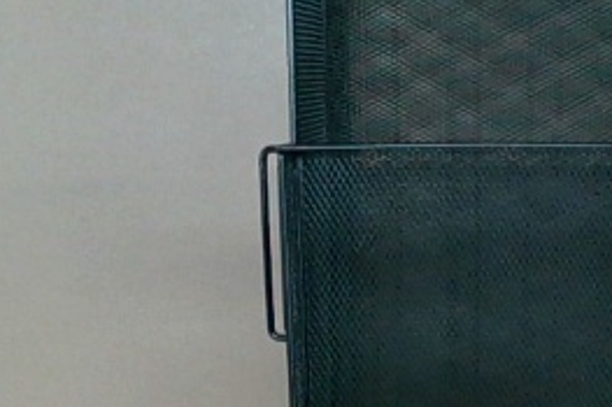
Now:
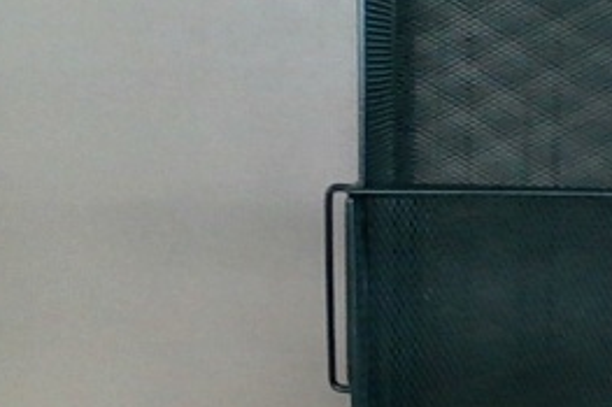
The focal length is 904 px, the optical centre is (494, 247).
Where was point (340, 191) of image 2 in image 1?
[274, 151]
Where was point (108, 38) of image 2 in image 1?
[56, 25]
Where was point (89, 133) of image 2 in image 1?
[40, 116]
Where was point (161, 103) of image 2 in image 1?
[108, 86]
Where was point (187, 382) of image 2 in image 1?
[139, 353]
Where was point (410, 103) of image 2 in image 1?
[344, 81]
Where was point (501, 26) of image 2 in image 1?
[427, 8]
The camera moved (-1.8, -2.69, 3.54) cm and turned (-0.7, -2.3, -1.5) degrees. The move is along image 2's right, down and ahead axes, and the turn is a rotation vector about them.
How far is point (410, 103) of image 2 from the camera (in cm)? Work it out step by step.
In image 1: (344, 81)
Lens distortion: small
Corrected for the turn = (344, 81) rotated by (0.7, 2.3, 1.5) degrees = (385, 67)
Parallax in y = 67 - 103 = -36 px
Pixels from centre = 67 - 247 = -180 px
Depth = (focal length * move down - pixels from centre * move ahead) / parallax = (904 * (-2.69) - (-180) * 3.54) / (-36) = (-2431.76 - (-637.2)) / (-36) = -1794.56 / (-36) = 49.8 cm
